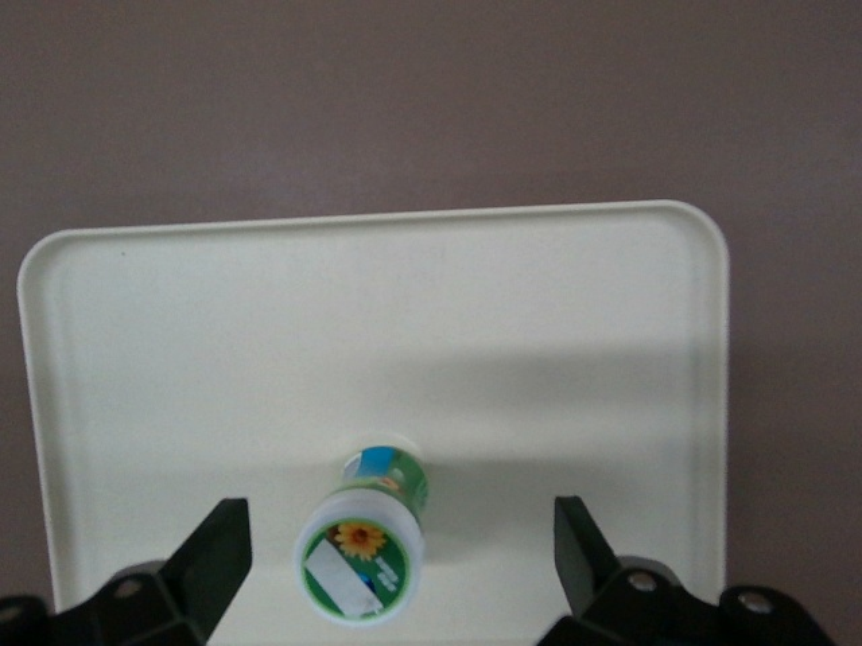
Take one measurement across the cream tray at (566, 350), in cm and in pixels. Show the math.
Physical size ≈ 39.0 cm
Opposite edges: (37, 450), (726, 416)
Size in the image = √((726 - 37)² + (450 - 416)²) = 690 px
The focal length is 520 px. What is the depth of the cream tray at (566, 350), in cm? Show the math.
Depth = focal length · physical size / size in the image = 520 · 39.0 / 690 = 29.4 cm
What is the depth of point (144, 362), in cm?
29.8
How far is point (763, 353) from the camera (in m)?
0.28
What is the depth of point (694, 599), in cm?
10.0
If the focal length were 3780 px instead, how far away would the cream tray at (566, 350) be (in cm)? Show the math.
Depth = focal length · physical size / size in the image = 3780 · 39.0 / 690 = 213.7 cm
